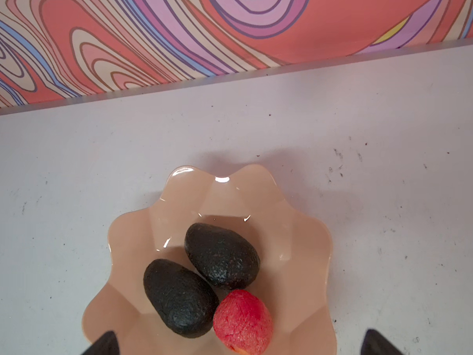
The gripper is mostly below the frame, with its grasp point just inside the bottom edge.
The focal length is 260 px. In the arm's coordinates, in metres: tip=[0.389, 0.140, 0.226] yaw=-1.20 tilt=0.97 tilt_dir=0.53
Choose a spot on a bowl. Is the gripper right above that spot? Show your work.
Bowl: pixel (302, 246)
Going straight down, the gripper lands at: (277, 343)
Gap right in the image ≈ 0.033 m
Gap up in the image ≈ 0.082 m
Image right, in the arm's axes = (cos(yaw), sin(yaw)) = (cos(-1.20), sin(-1.20)) = (0.362, -0.932)
Image up, in the arm's axes = (-sin(yaw), cos(yaw)) = (0.932, 0.362)
Move = gap right × image right + gap up × image up = 0.033 × (0.362, -0.932) + 0.082 × (0.932, 0.362) = (0.088, -0.001) m
New position = tip + move = (0.389, 0.140) + (0.088, -0.001) = (0.477, 0.139) m
Distance to move = √(0.088² + (-0.001)²) = 0.088 m
Lined up (within 0.02 m)? 0.088 ≥ 0.02, so no
